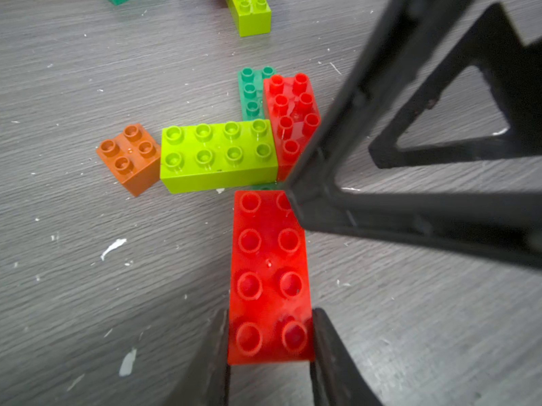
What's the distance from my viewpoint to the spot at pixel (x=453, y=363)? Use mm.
roughly 134 millimeters

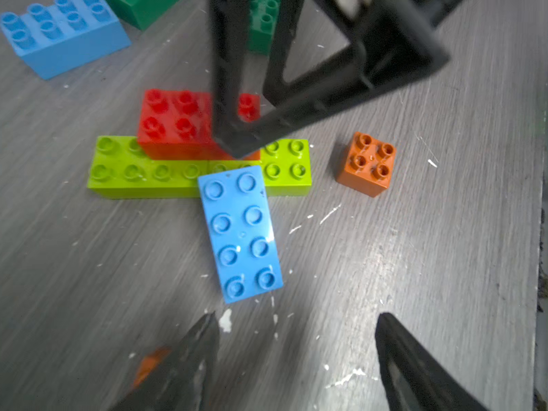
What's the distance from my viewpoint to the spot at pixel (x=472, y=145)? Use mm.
roughly 185 millimeters

